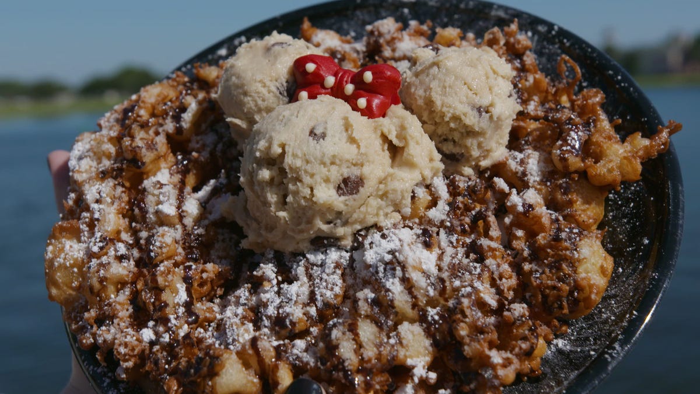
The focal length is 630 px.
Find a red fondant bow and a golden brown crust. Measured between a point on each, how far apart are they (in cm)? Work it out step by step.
Red fondant bow: at (347, 84), depth: about 20.8 cm
Golden brown crust: at (339, 299), depth: about 19.4 cm
Offset across the image: about 6.8 cm
Depth offset = 20.8 - 19.4 = 1.4 cm
Distance = sqrt(offset across the image^2 + depth offset^2) = sqrt(6.8^2 + 1.4^2) = 6.9 cm
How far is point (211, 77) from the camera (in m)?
0.25
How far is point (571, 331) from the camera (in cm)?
19.6
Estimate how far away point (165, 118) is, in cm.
24.1
